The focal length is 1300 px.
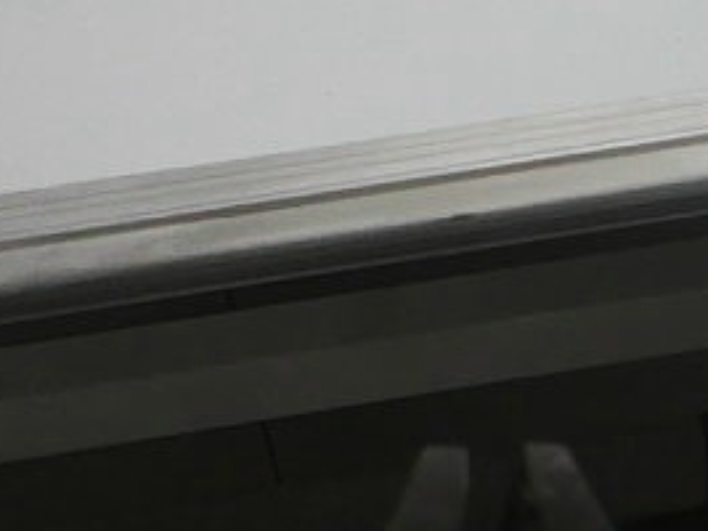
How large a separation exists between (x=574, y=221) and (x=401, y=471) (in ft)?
0.406

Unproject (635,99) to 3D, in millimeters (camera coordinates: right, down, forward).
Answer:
(53, -31, 240)

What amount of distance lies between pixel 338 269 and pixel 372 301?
0.045 feet

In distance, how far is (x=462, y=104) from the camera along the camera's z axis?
0.244m

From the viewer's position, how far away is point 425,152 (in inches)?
9.44

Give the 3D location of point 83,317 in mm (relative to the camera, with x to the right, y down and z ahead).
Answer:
(-49, 9, 248)

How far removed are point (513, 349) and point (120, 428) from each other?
8.5 centimetres

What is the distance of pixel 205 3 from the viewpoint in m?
0.250

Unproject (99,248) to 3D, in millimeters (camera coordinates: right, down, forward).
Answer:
(-45, -3, 240)

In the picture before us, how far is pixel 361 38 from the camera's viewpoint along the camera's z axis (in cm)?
24.7

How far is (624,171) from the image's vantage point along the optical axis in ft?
0.765

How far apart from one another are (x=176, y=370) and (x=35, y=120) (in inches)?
2.23

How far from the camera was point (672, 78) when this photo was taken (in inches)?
9.47

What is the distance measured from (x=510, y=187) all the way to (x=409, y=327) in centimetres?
4.3

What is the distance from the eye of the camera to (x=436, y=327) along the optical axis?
265 millimetres

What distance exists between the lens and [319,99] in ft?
0.807

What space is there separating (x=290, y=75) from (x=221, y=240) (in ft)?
0.114

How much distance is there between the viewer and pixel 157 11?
25.1cm
